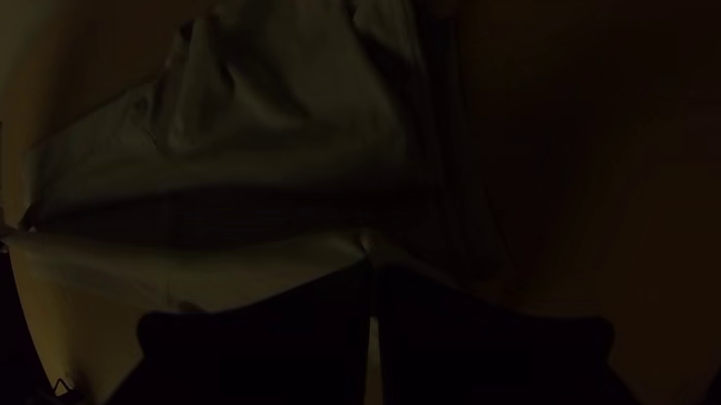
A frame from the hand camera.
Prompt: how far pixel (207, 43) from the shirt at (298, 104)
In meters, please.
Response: 0.077 meters

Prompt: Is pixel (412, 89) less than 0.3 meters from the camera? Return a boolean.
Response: true

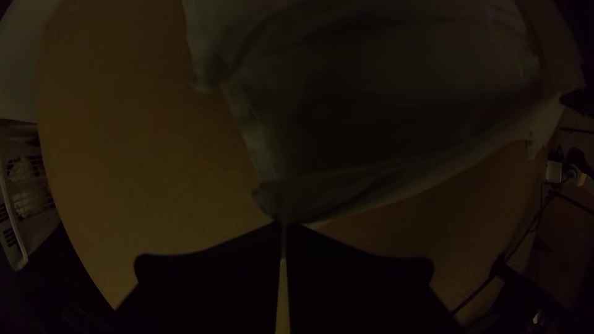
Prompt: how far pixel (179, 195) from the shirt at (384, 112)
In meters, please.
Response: 0.177 meters

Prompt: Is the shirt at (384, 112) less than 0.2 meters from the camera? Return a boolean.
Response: true

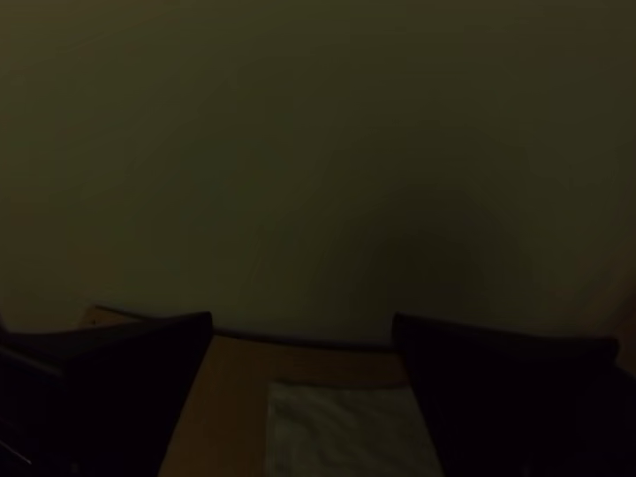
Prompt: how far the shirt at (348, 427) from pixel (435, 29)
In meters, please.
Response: 0.443 meters

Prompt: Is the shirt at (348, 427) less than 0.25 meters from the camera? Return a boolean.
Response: false

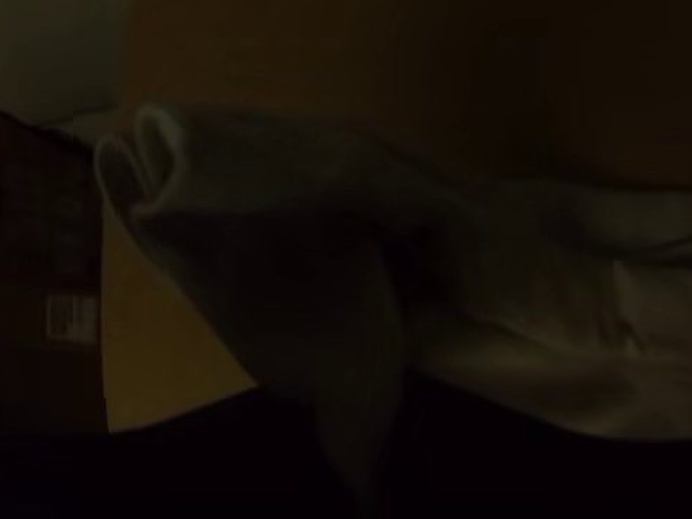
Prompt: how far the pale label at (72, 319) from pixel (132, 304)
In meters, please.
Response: 0.633 meters

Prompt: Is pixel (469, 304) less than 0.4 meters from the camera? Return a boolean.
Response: true

